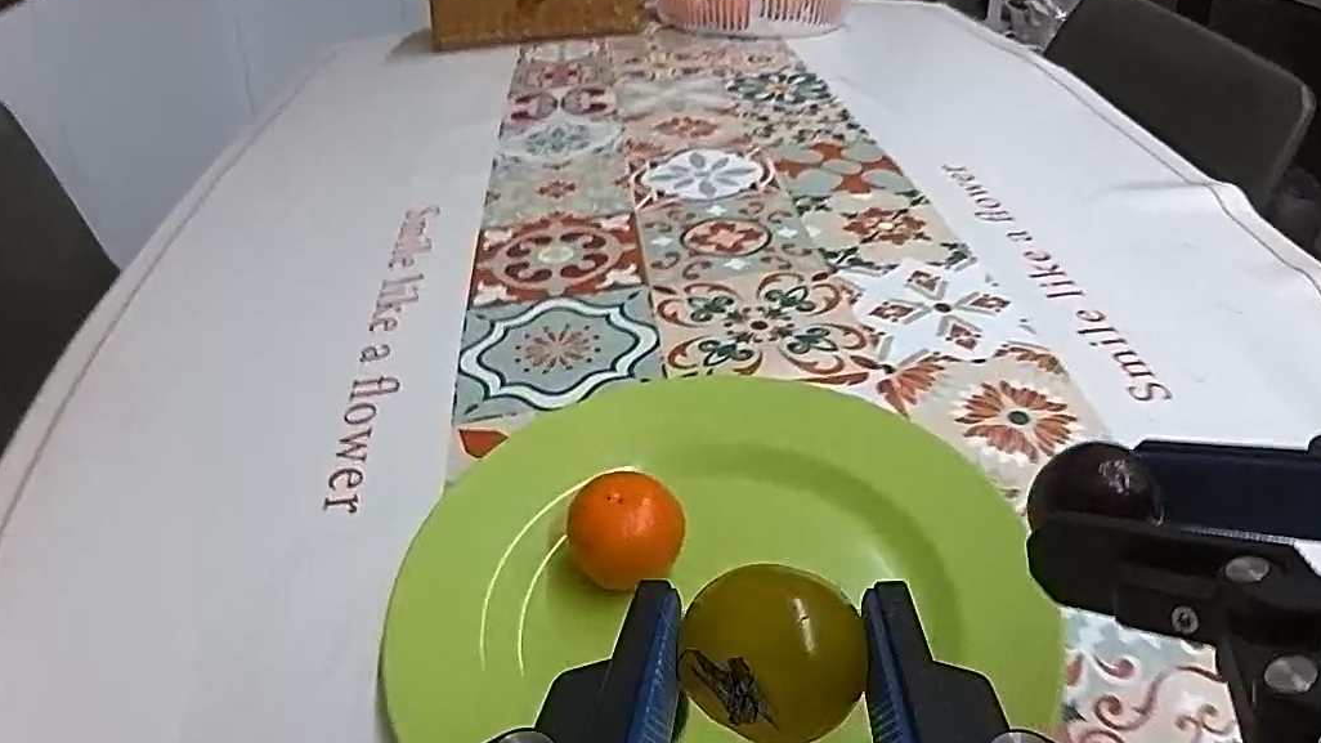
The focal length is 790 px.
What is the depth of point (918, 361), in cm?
37.2
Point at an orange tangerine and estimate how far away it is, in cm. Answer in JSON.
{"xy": [625, 529], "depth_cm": 24.4}
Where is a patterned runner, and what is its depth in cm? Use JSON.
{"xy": [702, 223], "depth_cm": 46.7}
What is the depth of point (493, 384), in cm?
34.9
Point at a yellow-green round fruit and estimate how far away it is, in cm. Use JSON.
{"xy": [771, 662], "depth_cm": 10.3}
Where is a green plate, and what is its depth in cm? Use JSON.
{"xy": [482, 623], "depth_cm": 23.7}
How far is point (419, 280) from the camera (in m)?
0.417
